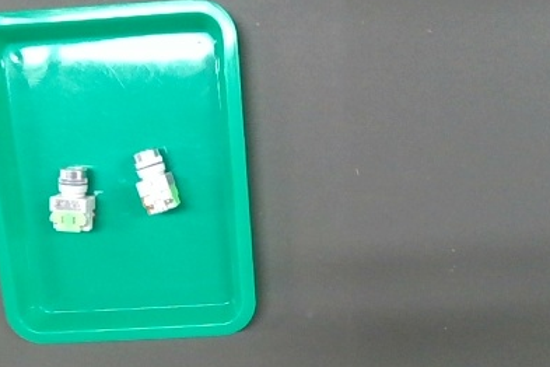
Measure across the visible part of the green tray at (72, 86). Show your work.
Real size ~ 33.1 cm
Opposite edges: (97, 7), (121, 339)
Apparent size = sqrt((121 - 97)**2 + (339 - 7)**2) = 333 px
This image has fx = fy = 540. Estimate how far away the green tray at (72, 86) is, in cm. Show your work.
Depth = focal length * real size / apparent size = 540 * 33.1 / 333 = 53.7 cm
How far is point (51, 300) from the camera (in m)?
0.593
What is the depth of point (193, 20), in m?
0.518
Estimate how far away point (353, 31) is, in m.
0.530
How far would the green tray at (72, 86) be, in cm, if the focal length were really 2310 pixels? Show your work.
Depth = focal length * real size / apparent size = 2310 * 33.1 / 333 = 229.6 cm
